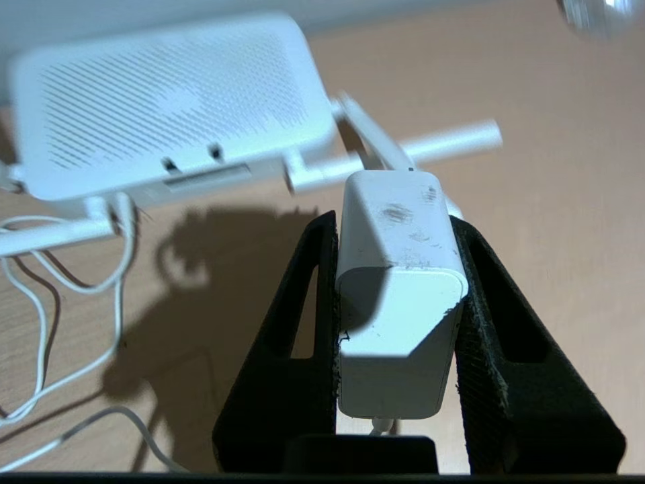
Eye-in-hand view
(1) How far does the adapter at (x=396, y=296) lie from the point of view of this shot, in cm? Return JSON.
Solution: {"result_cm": 9.6}
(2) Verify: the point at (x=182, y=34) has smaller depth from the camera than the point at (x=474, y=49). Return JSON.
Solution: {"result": true}
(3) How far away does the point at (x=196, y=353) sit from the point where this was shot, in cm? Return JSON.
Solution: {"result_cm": 28.7}
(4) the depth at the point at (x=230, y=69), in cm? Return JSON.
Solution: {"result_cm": 29.3}
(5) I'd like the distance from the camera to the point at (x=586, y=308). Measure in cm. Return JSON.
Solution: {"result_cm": 29.3}
